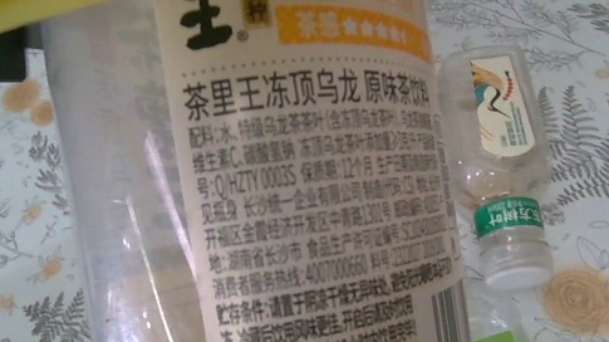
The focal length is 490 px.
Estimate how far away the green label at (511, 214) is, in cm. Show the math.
Physical size: about 3.7 cm
Edge pixels: (475, 220), (538, 210)
Size in pixels = sqrt((538 - 475)^2 + (220 - 210)^2) = 64 px
Depth = focal length * physical size / size in pixels = 490 * 3.7 / 64 = 28.3 cm
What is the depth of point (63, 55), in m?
0.06
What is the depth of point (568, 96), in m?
0.38
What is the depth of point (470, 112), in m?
0.31
